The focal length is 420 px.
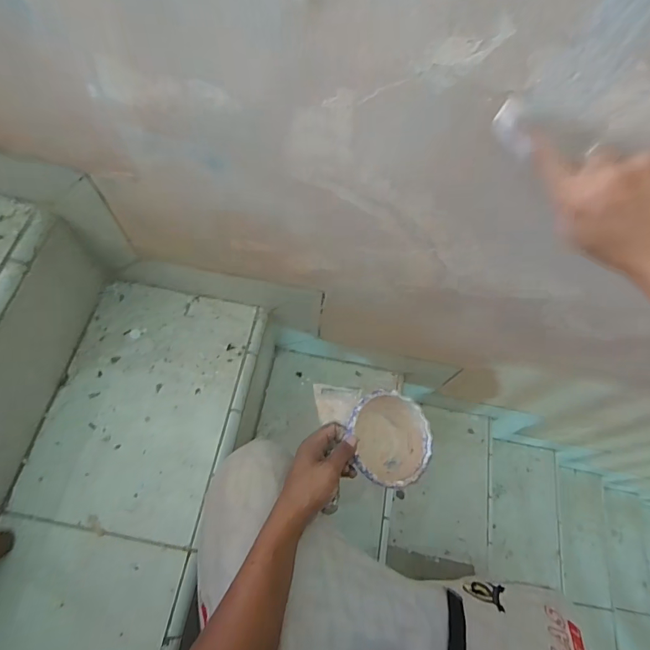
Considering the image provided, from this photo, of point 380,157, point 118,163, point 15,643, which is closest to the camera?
point 380,157

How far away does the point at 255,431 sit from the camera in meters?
0.849

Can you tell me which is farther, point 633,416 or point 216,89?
point 633,416

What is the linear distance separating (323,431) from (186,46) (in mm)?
437

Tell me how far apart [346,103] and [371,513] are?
0.705 m

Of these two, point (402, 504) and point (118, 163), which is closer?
point (118, 163)

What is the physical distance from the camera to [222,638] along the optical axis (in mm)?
408

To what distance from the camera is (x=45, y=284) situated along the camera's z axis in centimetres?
61.9

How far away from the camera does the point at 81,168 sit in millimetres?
503

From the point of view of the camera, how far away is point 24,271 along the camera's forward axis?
57.6 centimetres

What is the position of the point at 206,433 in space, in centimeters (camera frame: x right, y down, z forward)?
(-18.5, 16.9, 65.7)

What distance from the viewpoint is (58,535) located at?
1.914ft

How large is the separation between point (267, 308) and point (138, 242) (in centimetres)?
24.1

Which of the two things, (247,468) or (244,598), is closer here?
(244,598)

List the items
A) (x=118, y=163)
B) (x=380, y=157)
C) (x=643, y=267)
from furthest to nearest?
(x=118, y=163) > (x=380, y=157) > (x=643, y=267)

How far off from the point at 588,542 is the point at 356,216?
1.443m

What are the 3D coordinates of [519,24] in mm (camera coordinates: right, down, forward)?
(135, -208, 292)

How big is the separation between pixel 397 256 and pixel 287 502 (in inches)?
13.17

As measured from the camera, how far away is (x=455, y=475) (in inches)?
40.49

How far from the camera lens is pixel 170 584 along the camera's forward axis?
570mm

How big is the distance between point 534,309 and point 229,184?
459 millimetres

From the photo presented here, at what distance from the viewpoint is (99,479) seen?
621 mm

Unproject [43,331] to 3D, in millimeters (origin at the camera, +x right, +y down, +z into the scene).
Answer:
(-421, 10, 632)
